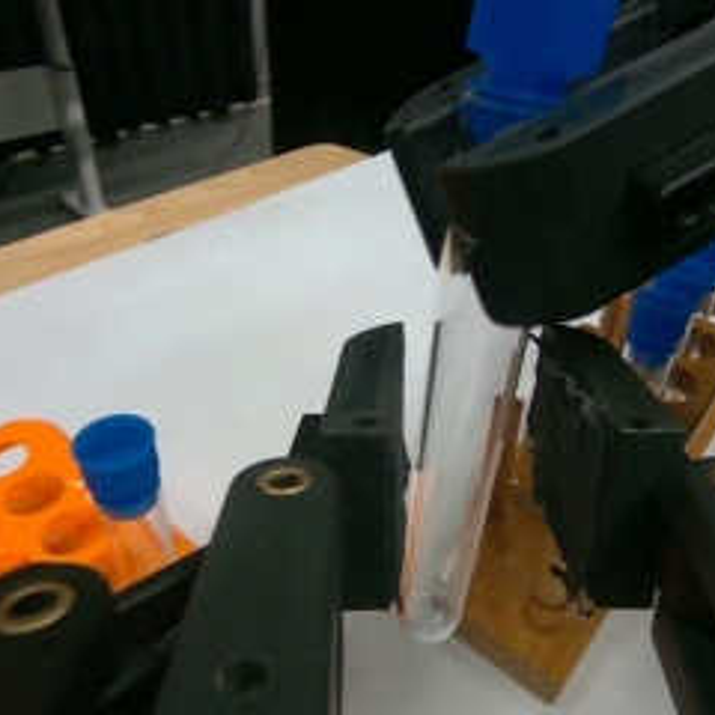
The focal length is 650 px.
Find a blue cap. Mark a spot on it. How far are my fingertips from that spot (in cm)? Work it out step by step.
Where the fingertips would meet: at (466, 401), depth ≈ 11.4 cm
Blue cap: at (114, 442), depth ≈ 13.5 cm
Forward = object depth - fingertip depth = 13.5 - 11.4 = 2.1 cm
Right of the fingertips ≈ -7.2 cm
Down from the fingertips ≈ 1.0 cm
Distance = √(forward² + right² + down²) = √(2.1² + (-7.2)² + 1.0²) = 7.6 cm
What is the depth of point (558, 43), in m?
0.078
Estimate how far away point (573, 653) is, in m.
0.214
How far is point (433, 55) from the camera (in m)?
1.137
